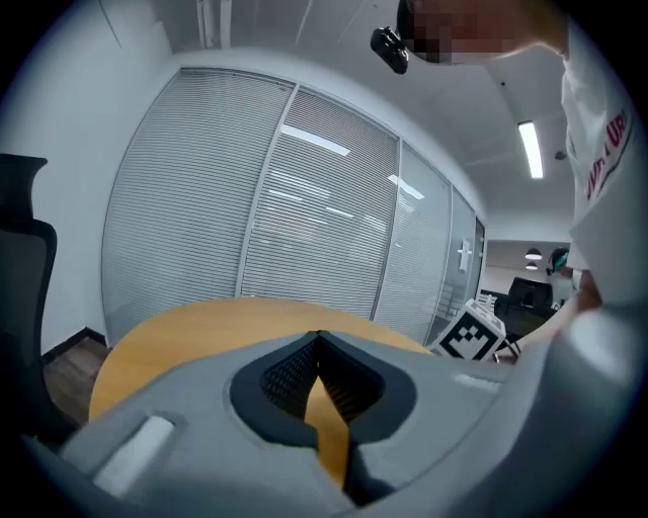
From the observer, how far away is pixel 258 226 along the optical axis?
88.8cm

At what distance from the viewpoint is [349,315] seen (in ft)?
2.749

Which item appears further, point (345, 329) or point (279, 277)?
point (279, 277)

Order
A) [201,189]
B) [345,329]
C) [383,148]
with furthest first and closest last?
[383,148] → [201,189] → [345,329]

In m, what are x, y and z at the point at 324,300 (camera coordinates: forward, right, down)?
(1.093, 0.005, 0.322)

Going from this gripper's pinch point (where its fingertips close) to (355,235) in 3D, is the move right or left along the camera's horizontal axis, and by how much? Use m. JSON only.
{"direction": "right", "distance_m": 0.237}

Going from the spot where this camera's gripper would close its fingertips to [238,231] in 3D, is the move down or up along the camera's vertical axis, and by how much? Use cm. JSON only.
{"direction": "up", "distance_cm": 21.1}

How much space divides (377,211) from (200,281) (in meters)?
1.374

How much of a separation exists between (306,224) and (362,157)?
0.768 metres

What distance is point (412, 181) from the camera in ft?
4.461

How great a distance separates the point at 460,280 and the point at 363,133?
244.8cm

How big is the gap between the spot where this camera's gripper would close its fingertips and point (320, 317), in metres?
0.671

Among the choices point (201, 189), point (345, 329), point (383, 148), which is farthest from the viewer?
point (383, 148)

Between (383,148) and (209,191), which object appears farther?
(383,148)

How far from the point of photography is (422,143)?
141.7cm

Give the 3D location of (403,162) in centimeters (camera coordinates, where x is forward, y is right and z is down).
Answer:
(130.2, 80.7, -96.4)

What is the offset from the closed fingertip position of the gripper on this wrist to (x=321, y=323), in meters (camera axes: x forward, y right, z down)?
(0.549, -0.019, 0.247)

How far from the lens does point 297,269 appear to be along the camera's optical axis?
1.001m

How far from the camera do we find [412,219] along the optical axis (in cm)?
137.9

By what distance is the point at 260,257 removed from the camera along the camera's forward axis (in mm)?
908

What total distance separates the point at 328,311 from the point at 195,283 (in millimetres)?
825

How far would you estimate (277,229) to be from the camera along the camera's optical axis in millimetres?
934

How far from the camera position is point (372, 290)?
125.4cm

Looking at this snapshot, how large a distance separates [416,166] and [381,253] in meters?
1.112

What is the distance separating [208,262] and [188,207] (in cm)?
35.7

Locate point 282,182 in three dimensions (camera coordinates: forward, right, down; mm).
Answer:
(917, -265, -486)

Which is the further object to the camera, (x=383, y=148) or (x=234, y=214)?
(x=383, y=148)
